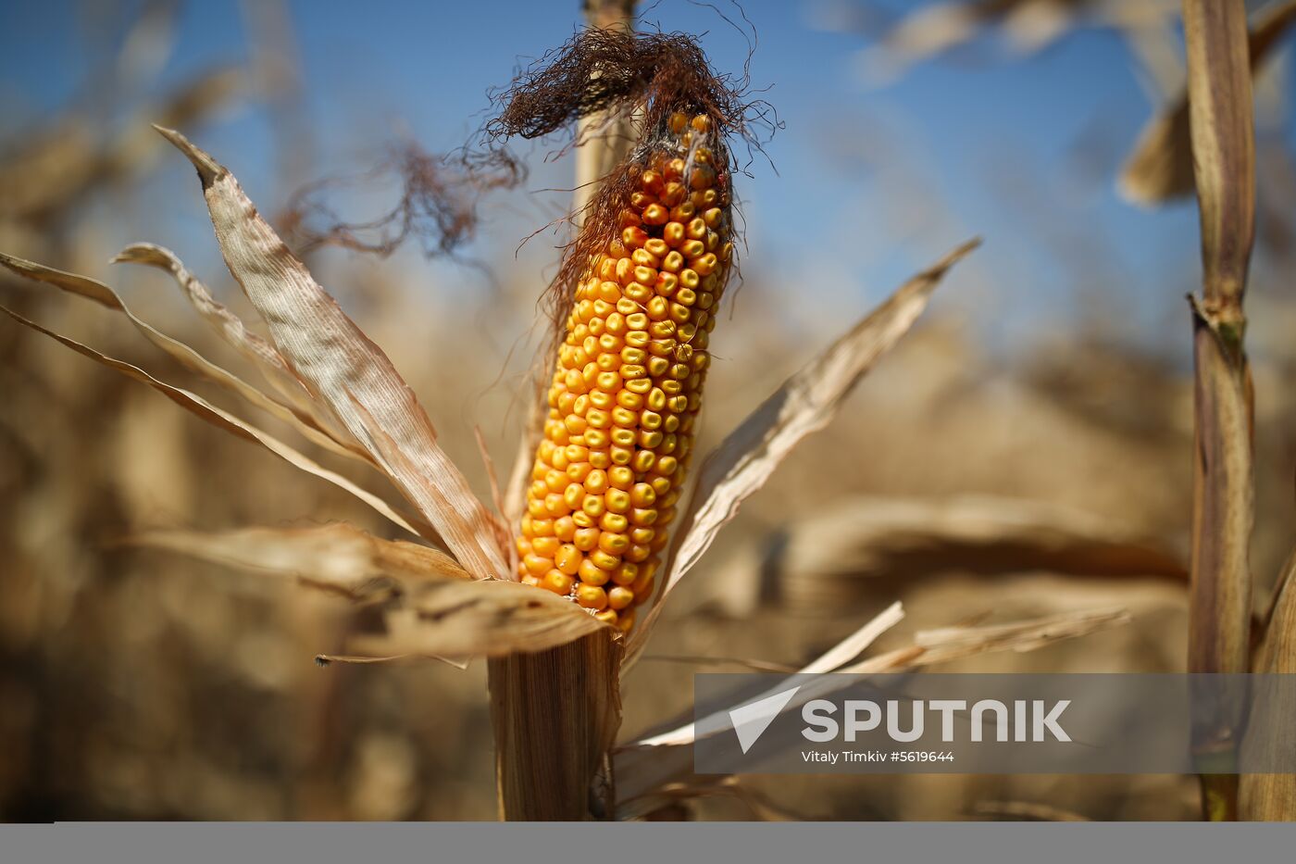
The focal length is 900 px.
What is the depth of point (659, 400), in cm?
30.1
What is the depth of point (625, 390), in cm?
30.1
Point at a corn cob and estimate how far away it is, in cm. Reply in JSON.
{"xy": [630, 381], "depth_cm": 30.1}
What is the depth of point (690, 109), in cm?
31.7
